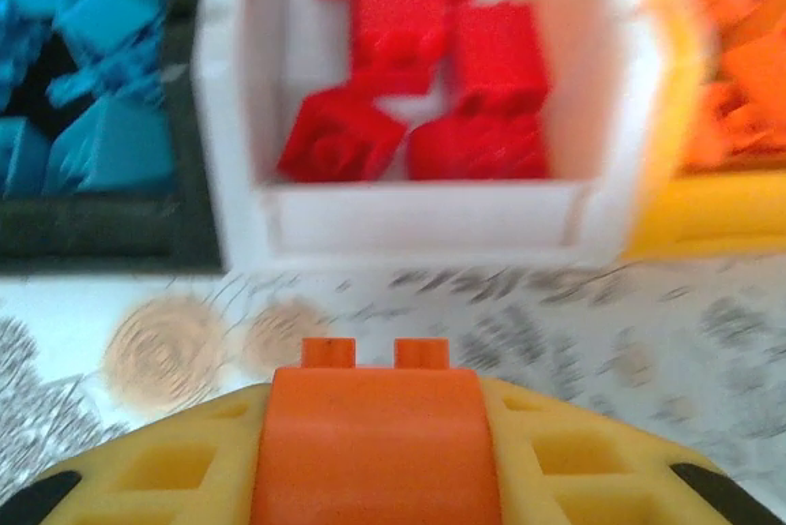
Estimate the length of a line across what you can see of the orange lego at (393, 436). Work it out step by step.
Actual size ≈ 3.2 cm
Edges: (262, 436), (491, 436)
Size in pixels = 491 − 262 = 229 px
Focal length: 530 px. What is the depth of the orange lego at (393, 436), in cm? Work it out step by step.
Depth = focal length × actual size / size in pixels = 530 × 3.2 / 229 = 7.4 cm
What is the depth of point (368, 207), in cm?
15.3
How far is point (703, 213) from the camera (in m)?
0.155
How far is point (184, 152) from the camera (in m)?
0.142
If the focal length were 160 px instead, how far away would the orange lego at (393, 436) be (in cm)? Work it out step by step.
Depth = focal length × actual size / size in pixels = 160 × 3.2 / 229 = 2.2 cm
